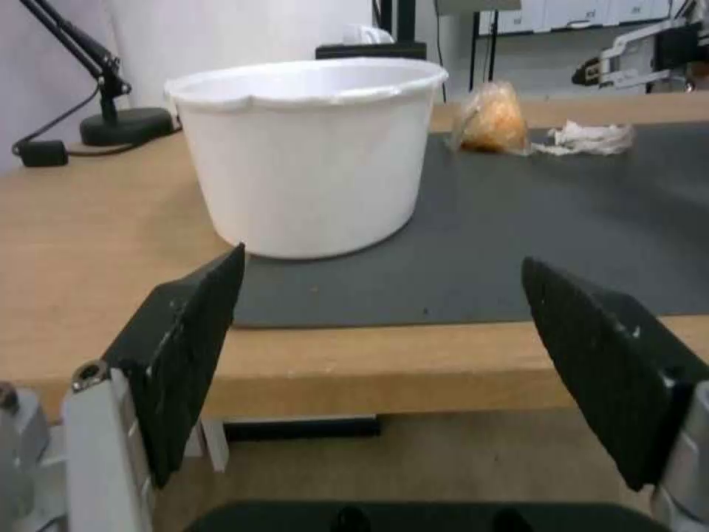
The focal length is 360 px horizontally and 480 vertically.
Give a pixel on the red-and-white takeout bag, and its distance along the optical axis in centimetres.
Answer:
The camera can't see the red-and-white takeout bag from here.
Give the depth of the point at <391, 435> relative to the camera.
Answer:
About 115.9cm.
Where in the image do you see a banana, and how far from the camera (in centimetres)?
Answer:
I can't find the banana in this picture.
